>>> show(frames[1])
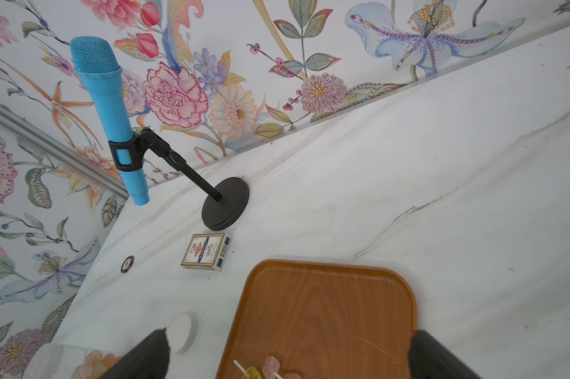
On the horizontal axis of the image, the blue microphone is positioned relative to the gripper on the left.
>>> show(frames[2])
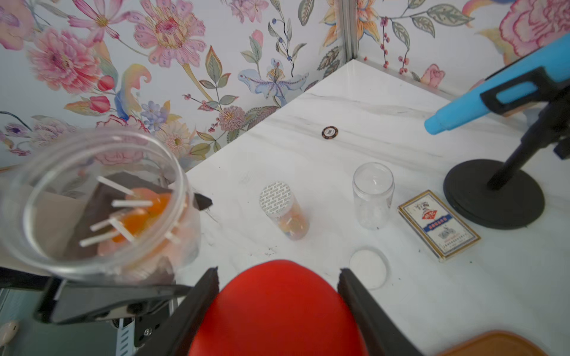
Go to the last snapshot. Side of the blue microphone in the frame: right.
